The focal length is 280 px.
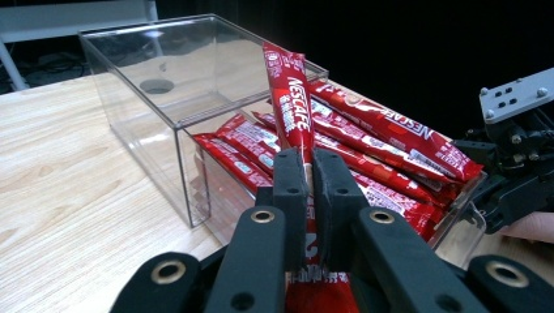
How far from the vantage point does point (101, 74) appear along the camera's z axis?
0.26 meters

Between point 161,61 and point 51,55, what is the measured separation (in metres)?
1.91

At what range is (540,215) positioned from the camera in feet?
0.75

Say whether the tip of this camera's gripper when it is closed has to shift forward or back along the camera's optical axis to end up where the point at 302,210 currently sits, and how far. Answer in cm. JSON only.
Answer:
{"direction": "back", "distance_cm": 3.3}

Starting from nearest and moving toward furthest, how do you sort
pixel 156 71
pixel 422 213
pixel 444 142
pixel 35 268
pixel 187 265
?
pixel 187 265 → pixel 422 213 → pixel 444 142 → pixel 35 268 → pixel 156 71

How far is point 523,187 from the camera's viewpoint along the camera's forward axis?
0.22 meters

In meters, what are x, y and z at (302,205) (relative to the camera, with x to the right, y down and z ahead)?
(0.007, 0.014, 0.080)

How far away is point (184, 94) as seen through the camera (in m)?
0.39

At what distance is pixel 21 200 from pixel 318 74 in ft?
0.94

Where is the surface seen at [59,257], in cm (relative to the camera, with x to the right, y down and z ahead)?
(-16.8, 7.8, 21.7)

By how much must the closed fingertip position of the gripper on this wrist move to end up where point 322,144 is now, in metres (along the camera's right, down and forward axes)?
(0.022, -0.016, 0.086)

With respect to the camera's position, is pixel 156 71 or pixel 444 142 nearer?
pixel 444 142

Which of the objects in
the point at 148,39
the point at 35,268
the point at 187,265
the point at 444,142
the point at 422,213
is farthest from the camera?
the point at 148,39

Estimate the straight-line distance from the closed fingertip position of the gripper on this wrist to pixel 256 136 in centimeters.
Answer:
9.0

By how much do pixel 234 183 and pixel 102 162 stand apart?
199 millimetres

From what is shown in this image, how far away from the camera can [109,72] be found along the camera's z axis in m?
0.24

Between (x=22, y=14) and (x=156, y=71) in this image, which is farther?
(x=22, y=14)

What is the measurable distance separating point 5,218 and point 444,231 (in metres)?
0.33

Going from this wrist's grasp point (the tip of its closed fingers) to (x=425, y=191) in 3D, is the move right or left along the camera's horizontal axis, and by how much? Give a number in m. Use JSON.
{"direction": "right", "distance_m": 0.082}

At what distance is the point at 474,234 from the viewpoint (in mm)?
276

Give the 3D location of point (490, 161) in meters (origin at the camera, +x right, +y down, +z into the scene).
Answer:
(0.201, 0.004, 0.265)

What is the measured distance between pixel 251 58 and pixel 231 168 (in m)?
0.19

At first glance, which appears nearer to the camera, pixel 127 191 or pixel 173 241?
pixel 173 241

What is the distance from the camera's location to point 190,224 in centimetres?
24.2

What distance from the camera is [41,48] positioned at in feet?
5.60

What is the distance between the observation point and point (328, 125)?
208 millimetres

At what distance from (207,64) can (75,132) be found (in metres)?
0.18
